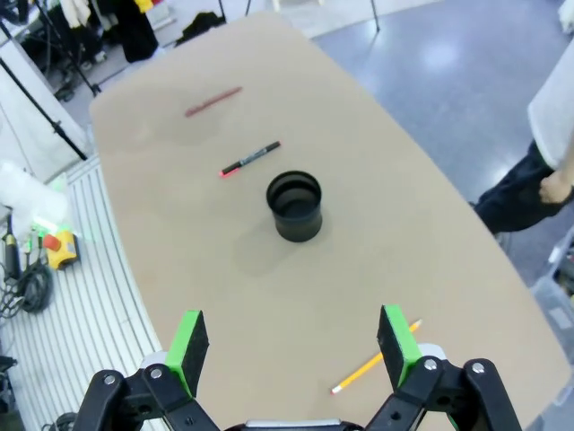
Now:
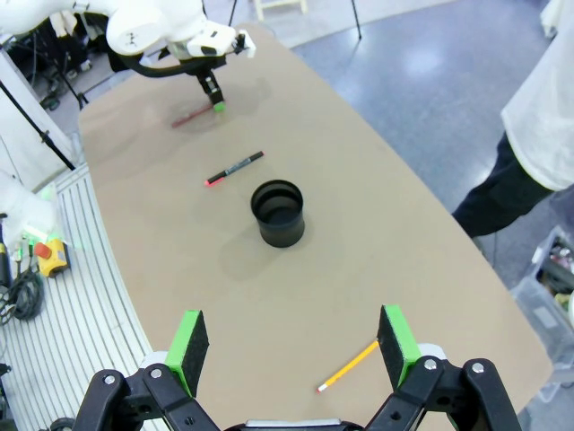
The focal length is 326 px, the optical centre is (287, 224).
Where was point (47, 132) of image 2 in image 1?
[58, 122]
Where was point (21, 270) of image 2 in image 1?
[30, 262]
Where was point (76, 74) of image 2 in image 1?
[91, 66]
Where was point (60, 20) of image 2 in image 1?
[73, 10]
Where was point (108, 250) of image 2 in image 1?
[118, 242]
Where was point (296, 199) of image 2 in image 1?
[314, 191]
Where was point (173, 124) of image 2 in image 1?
[187, 113]
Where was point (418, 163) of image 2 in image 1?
[436, 158]
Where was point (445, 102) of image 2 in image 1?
[464, 97]
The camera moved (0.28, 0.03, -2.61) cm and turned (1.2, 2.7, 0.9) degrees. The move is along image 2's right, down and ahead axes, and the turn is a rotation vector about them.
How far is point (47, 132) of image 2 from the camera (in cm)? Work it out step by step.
Same point in image 1: (58, 122)
Lens distortion: too large to triangulate
Estimated depth ≈ 89.4 cm
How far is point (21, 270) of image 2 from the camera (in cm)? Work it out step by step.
Same point in image 1: (30, 262)
Lens distortion: too large to triangulate
Estimated depth ≈ 68.5 cm
